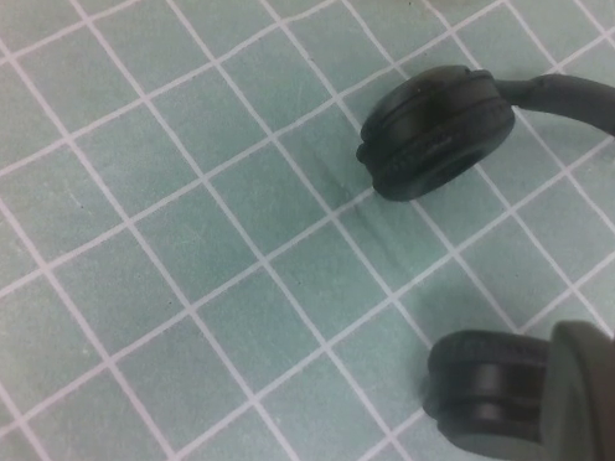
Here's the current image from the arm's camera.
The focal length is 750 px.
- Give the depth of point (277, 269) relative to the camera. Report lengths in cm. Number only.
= 36
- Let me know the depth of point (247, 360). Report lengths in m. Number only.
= 0.34
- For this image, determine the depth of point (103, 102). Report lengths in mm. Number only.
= 370
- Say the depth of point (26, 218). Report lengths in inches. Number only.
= 13
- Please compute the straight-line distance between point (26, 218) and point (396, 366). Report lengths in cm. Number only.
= 18
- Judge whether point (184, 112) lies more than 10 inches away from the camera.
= yep
